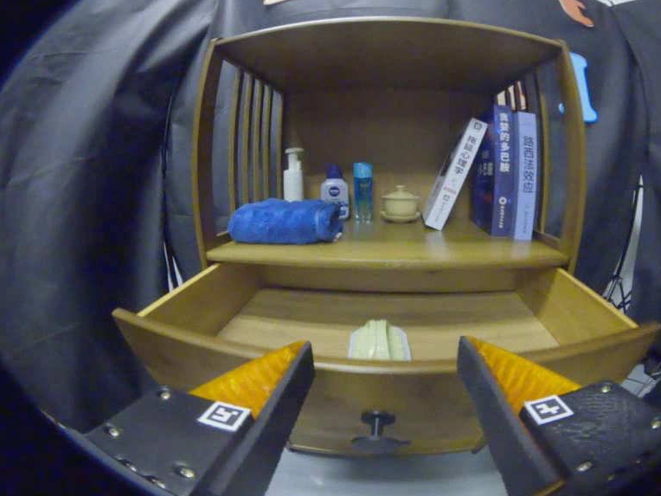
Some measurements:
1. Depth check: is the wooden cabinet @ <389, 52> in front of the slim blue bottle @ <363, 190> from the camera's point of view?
yes
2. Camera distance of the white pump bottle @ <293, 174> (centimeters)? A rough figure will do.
approx. 61 cm
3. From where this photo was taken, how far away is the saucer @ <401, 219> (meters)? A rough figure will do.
approx. 0.57 m
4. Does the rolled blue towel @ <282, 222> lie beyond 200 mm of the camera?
yes
